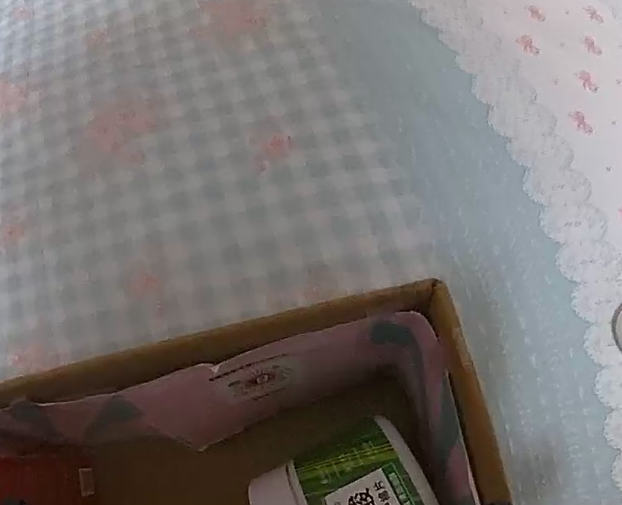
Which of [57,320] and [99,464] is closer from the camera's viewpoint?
[99,464]

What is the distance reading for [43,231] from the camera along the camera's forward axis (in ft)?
0.887

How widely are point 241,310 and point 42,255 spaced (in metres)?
0.125

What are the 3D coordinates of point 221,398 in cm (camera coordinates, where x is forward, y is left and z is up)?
(17.1, 3.1, -5.1)

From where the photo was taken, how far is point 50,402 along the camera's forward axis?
14.4cm

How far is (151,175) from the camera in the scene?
275mm

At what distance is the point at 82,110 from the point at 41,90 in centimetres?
4.9

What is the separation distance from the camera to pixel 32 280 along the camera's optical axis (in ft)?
0.851

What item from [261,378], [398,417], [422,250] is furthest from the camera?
[422,250]

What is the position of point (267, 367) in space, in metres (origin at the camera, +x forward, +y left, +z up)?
(0.161, 0.014, -0.037)

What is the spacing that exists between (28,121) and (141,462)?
0.241m

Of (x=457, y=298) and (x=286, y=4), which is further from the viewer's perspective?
(x=286, y=4)

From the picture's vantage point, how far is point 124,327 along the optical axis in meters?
0.244

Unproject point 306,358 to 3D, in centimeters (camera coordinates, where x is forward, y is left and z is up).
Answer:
(16.4, 0.1, -3.5)

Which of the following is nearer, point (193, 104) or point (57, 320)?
point (57, 320)

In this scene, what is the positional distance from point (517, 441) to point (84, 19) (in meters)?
0.395

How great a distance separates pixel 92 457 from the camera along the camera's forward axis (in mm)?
214

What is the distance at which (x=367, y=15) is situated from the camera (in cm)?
30.5

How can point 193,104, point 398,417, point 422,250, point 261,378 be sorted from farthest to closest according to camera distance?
point 193,104, point 422,250, point 398,417, point 261,378

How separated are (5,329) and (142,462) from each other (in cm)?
11.7

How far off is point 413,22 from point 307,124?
0.106 m

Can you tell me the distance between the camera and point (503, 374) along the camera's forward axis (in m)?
0.217

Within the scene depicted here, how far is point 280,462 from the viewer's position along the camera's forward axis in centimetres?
20.9
